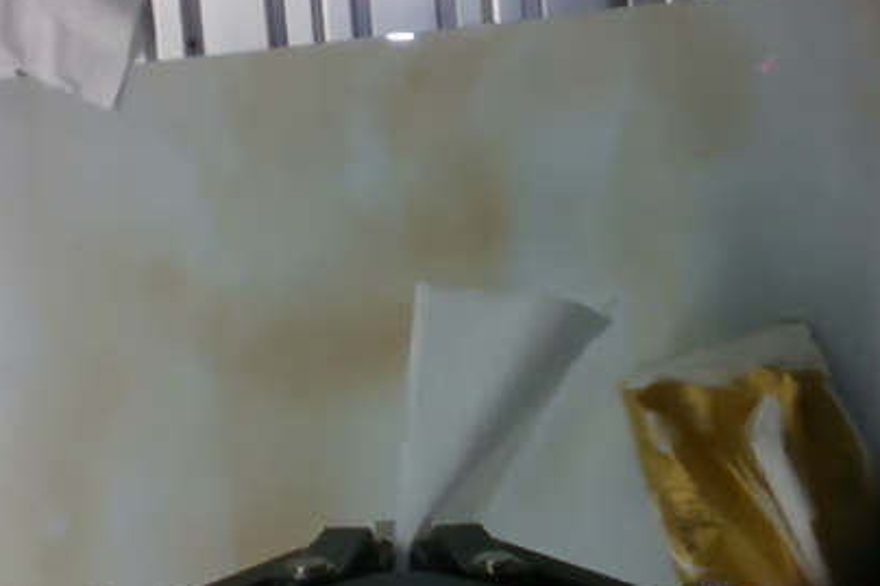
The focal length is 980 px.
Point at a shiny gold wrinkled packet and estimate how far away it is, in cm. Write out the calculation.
Pixel: (754, 462)
Edge pixels: (663, 522), (863, 452)
Size in pixels = sqrt((863 - 663)**2 + (522 - 452)**2) = 212 px
Physical size ~ 9.1 cm
Depth = focal length * physical size / size in pixels = 980 * 9.1 / 212 = 42.1 cm
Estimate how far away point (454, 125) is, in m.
0.453
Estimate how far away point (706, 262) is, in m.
0.451
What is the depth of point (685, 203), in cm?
45.0
